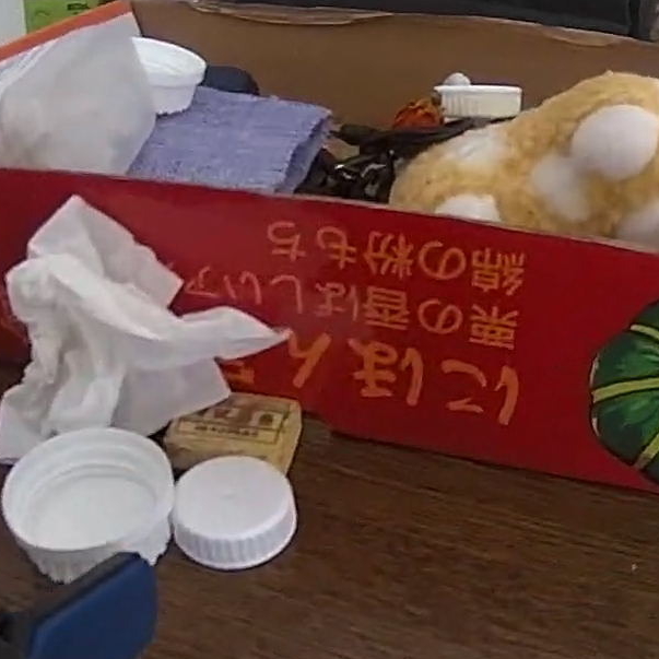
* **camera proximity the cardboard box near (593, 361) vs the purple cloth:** cardboard box
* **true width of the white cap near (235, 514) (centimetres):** 2.8
